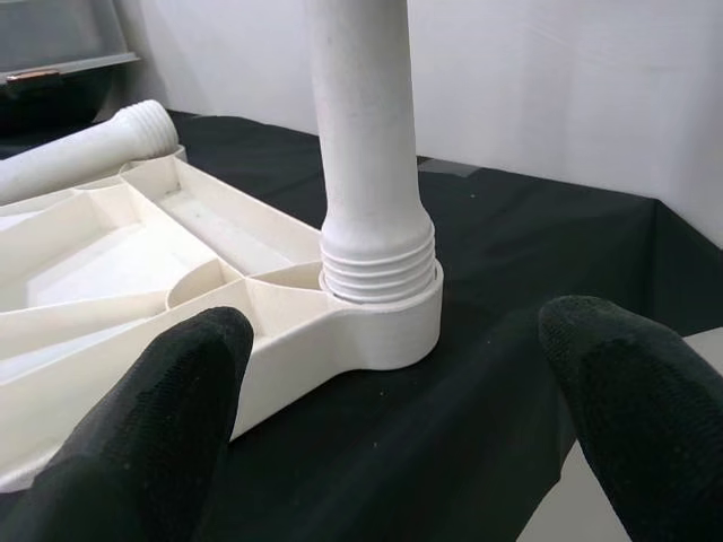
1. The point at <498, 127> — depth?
about 45.1 cm
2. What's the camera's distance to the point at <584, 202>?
about 38.4 cm
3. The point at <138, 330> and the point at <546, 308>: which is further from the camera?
the point at <138, 330>
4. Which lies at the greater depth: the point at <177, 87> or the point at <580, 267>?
the point at <177, 87>
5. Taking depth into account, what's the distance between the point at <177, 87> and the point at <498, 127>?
about 67.7 cm
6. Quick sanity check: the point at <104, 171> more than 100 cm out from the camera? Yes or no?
no
